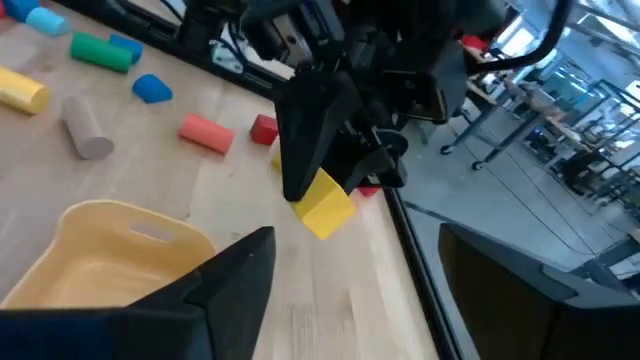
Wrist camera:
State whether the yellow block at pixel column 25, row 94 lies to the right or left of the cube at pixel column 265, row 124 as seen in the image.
left
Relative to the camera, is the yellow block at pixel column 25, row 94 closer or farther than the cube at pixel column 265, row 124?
closer
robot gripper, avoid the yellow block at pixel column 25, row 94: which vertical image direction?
down
